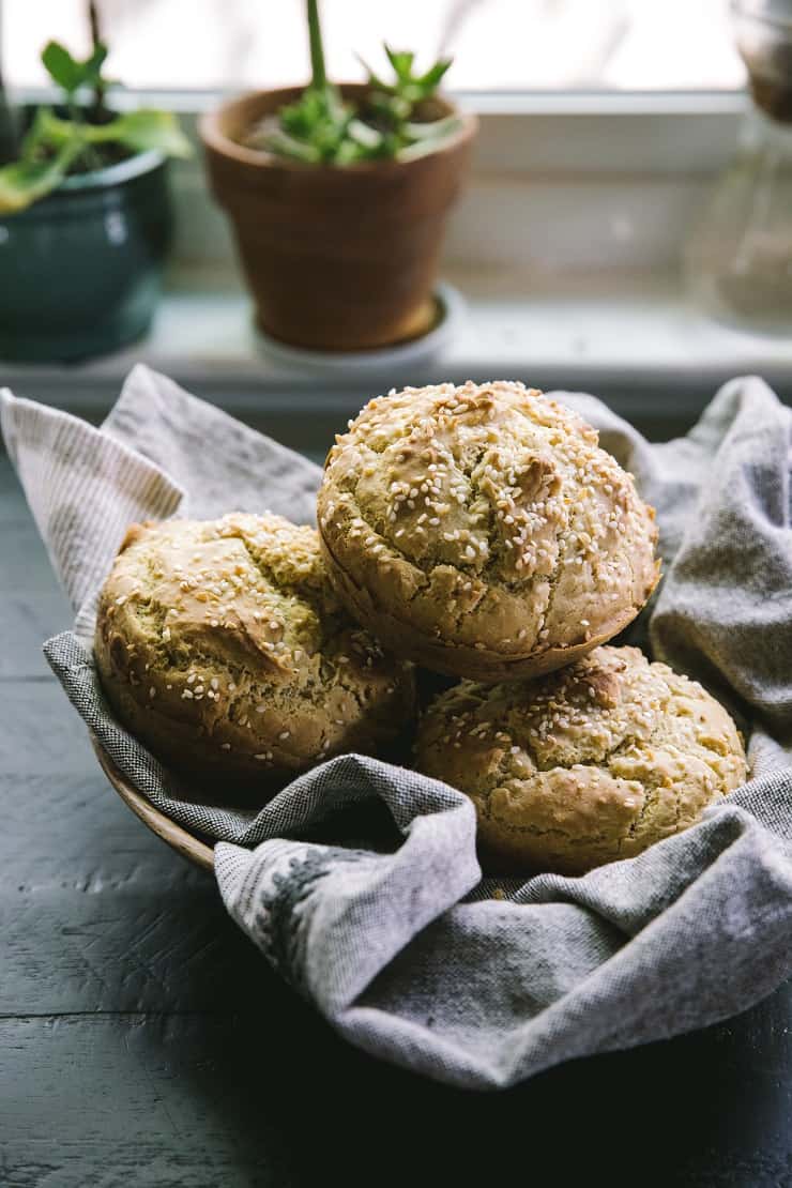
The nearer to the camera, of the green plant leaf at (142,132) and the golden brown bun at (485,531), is the golden brown bun.
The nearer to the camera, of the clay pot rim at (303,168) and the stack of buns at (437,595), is the stack of buns.
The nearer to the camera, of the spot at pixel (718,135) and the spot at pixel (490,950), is the spot at pixel (490,950).
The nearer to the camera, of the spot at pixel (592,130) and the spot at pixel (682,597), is the spot at pixel (682,597).
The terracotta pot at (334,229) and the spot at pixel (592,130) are 6.9 inches apart.
